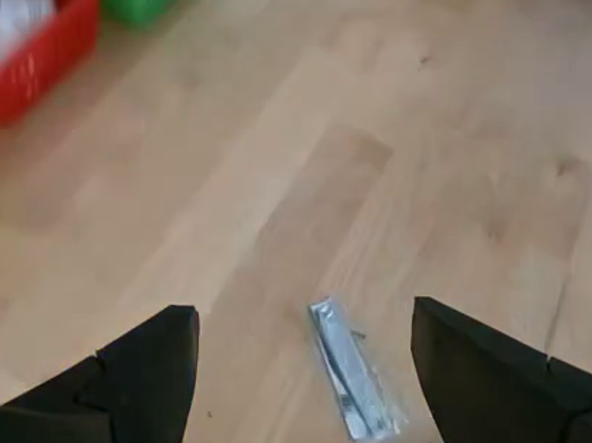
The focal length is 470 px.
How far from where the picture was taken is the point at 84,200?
27.9 centimetres

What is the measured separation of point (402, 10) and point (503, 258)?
0.22m

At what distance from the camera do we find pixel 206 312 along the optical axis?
0.27m

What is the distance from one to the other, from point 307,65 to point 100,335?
0.784ft

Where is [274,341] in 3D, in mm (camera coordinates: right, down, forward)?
(-13, 70, 269)

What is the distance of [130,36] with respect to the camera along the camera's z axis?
13.16 inches

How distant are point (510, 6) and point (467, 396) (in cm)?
43.3

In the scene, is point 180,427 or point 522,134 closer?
point 180,427

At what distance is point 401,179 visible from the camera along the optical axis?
0.33m

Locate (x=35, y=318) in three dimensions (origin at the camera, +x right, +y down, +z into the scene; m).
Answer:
(-0.145, 0.054, 0.246)

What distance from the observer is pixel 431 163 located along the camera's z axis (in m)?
0.34

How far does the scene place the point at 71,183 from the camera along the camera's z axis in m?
0.28

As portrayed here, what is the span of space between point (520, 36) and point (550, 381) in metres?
0.41

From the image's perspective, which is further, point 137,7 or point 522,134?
point 522,134

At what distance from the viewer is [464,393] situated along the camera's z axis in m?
0.09

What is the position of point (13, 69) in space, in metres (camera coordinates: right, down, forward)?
(-0.161, -0.087, 0.255)

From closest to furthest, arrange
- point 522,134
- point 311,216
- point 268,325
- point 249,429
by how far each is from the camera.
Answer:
point 249,429, point 268,325, point 311,216, point 522,134

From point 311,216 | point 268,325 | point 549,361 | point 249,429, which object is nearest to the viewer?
point 549,361

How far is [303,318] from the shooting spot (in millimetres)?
277

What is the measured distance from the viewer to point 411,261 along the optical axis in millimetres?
306

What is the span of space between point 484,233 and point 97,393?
0.31m

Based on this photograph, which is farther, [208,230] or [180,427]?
[208,230]

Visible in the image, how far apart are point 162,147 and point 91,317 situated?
0.12 m
